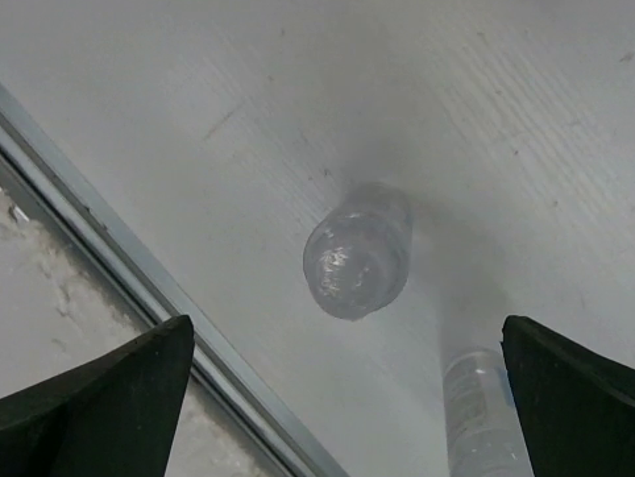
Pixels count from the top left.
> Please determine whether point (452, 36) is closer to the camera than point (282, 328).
yes
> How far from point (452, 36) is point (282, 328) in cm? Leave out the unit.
18.5
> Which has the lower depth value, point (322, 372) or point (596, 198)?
point (596, 198)
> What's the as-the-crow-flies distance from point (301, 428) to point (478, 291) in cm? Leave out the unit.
13.9
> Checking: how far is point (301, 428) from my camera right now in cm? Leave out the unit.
32.1
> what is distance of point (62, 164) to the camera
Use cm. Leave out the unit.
31.0
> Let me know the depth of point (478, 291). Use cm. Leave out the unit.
28.0
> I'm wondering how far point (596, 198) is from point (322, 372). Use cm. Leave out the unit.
18.1
